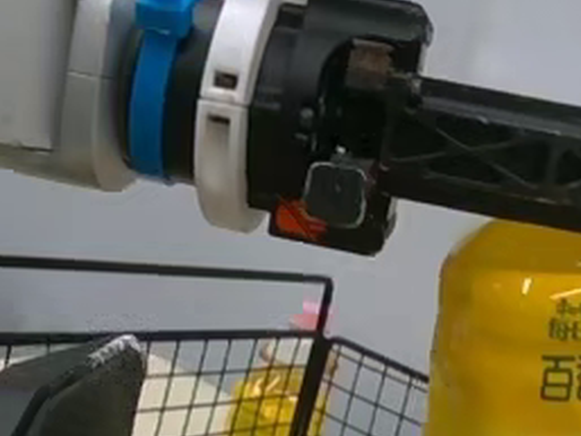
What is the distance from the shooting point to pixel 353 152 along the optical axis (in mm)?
217

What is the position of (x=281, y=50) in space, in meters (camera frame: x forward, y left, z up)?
(0.217, 0.002, 0.040)

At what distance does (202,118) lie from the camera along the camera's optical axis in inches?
8.65

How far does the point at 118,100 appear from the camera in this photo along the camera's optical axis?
236 mm

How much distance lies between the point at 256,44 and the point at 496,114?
59 mm

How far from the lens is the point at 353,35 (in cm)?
21.5

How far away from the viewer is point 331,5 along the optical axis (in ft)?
0.72

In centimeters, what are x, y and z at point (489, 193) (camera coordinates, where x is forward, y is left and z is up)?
(20.3, -4.6, 0.6)

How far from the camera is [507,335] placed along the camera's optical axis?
19.2 cm

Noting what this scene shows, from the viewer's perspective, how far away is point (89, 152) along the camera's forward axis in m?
0.24

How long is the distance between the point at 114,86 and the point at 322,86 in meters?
0.06

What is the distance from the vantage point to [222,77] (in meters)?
0.22

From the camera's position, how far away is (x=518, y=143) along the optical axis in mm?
196

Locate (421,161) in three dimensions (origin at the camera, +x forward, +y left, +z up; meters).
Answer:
(0.206, -0.031, 0.013)
